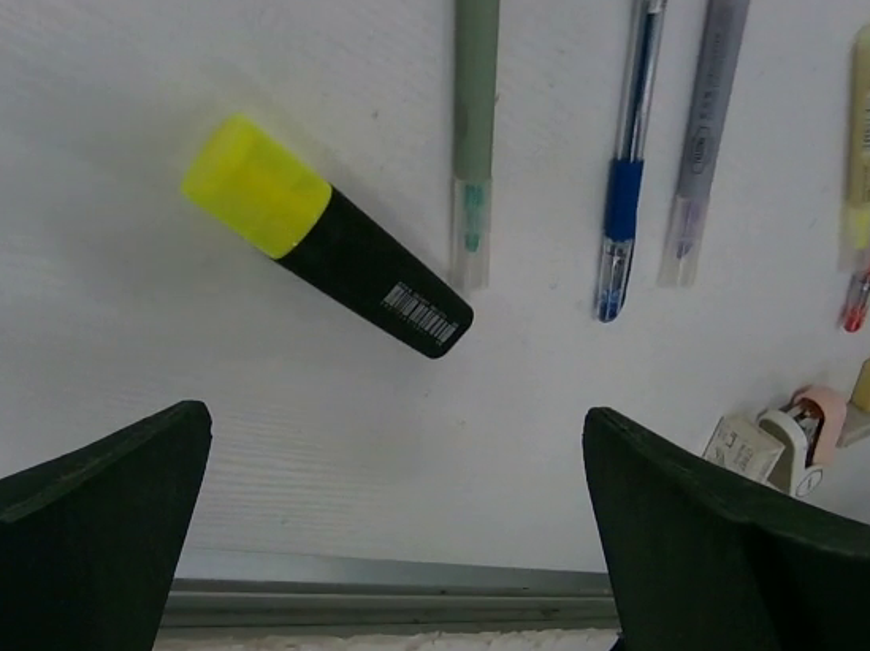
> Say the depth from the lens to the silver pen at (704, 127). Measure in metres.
Looks like 0.219 m.
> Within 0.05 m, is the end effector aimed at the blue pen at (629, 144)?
Nope.
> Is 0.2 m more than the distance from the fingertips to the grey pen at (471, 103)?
Yep.
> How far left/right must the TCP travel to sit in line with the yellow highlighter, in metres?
Something like 0.020 m left.
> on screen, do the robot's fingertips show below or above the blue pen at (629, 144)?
In the picture, the robot's fingertips are below the blue pen at (629, 144).
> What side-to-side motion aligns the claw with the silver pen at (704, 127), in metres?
From here, 0.108 m right.
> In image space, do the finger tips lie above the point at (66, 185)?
Nope.
